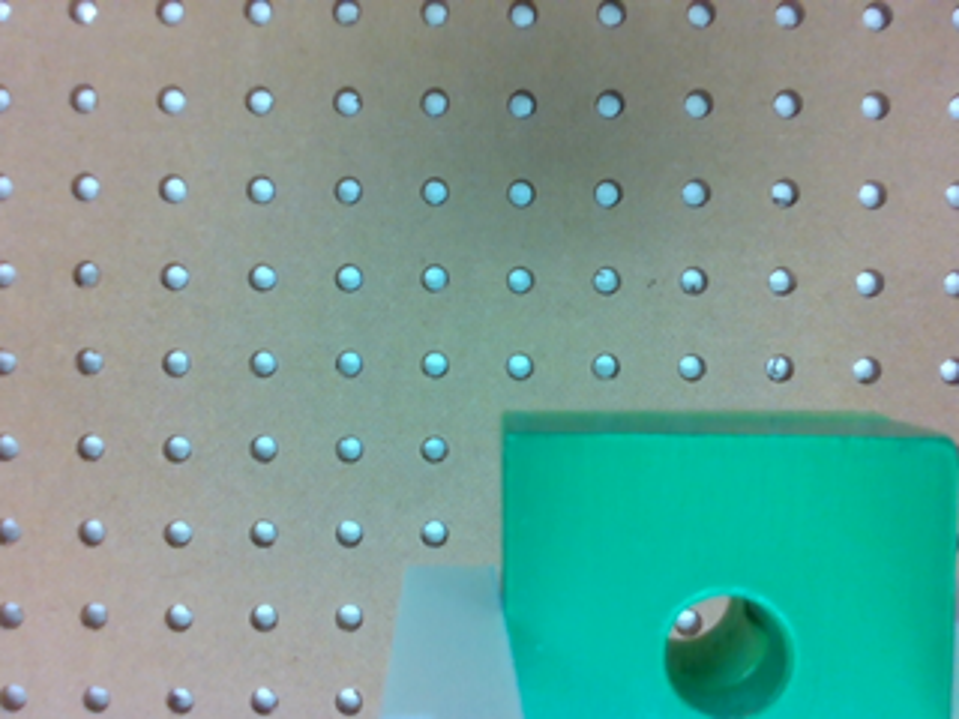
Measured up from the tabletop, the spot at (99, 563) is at 0.0 centimetres.
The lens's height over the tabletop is 27.1 centimetres.
